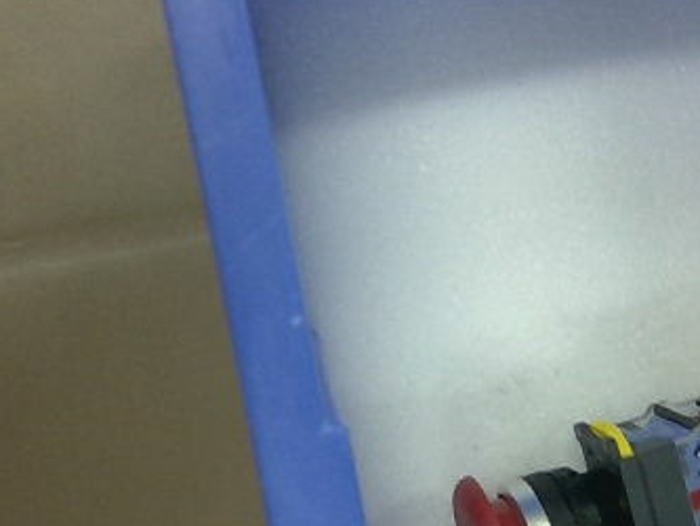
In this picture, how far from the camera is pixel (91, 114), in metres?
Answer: 0.268 m
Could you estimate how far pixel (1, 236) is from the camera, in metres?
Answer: 0.268 m
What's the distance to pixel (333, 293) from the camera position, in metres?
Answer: 0.265 m
